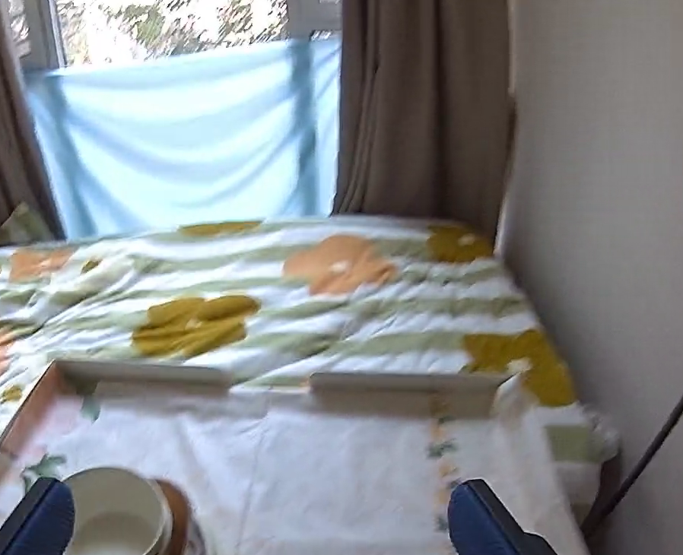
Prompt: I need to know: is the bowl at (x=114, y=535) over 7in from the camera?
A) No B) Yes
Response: B

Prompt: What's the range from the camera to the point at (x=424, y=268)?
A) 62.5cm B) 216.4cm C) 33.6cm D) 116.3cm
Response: D

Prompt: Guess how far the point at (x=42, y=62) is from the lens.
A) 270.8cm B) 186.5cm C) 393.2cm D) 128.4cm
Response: D

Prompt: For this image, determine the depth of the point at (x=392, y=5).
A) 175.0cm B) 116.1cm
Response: B

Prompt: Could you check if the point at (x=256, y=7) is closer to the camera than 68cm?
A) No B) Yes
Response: A

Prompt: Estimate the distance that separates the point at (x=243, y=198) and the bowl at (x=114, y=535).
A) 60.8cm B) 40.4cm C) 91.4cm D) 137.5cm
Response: D

